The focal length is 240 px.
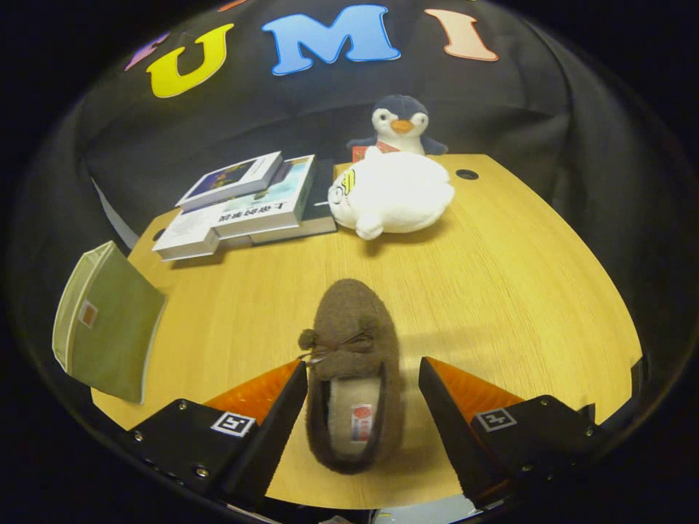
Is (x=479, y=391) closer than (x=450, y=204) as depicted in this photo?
Yes

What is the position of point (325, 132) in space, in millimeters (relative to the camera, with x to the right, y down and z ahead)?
(-72, -424, 584)

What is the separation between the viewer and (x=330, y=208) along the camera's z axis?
37.8 cm

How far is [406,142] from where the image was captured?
1.154 ft

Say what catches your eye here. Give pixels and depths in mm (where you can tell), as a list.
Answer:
- white plush toy (393,193): 300 mm
- wooden table (508,291): 250 mm
- green fabric storage box (104,324)
- penguin plush (400,124): 321 mm
- brown fuzzy slipper (350,364): 167 mm

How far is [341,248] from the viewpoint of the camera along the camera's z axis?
0.36 m

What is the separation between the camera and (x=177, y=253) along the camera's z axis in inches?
14.58

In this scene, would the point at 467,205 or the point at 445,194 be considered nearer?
the point at 445,194

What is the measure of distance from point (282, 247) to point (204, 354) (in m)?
0.23

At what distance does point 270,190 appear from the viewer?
41.4cm

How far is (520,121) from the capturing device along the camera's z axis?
0.43 m

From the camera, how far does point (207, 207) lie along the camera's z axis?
423mm

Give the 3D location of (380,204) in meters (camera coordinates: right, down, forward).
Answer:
(0.040, -0.088, 0.306)

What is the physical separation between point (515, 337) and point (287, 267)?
32.5 centimetres

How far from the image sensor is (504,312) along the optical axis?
0.762 ft

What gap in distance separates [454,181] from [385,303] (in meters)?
0.35

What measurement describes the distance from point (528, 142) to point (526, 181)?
0.15 m
